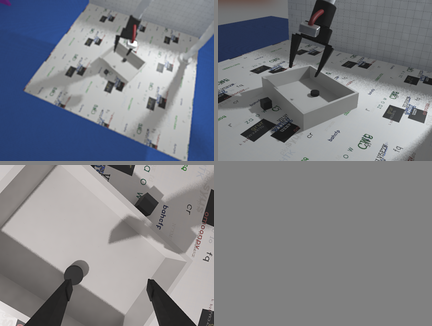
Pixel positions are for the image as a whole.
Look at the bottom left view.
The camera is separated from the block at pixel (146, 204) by 8in.
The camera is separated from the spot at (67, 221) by 8in.
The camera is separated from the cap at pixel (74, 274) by 8in.
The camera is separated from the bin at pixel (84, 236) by 8in.
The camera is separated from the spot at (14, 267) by 8in.
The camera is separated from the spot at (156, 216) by 9in.
